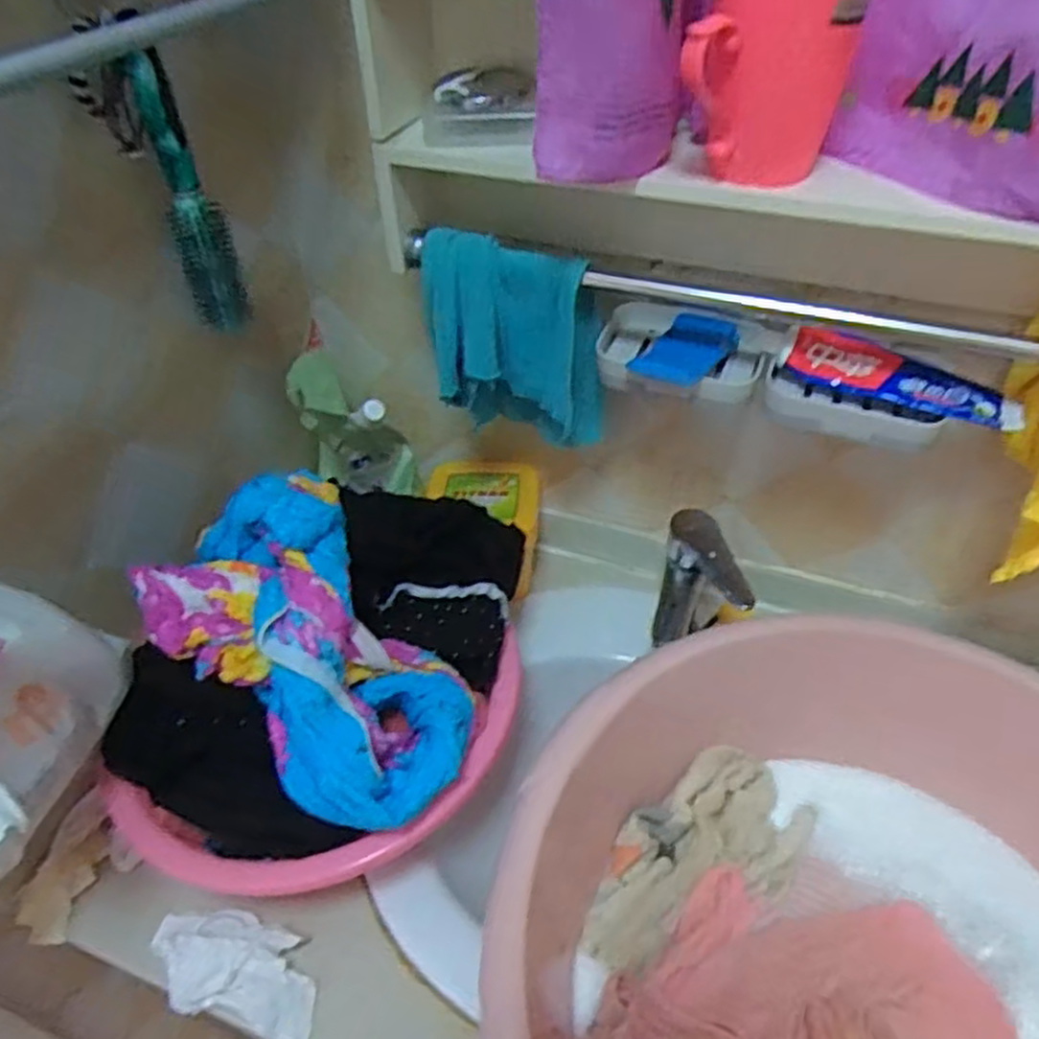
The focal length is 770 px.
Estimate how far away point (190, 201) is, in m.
0.56
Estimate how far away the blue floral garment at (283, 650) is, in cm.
54.6
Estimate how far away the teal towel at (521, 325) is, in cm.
63.0
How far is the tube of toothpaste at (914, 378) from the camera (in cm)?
55.9
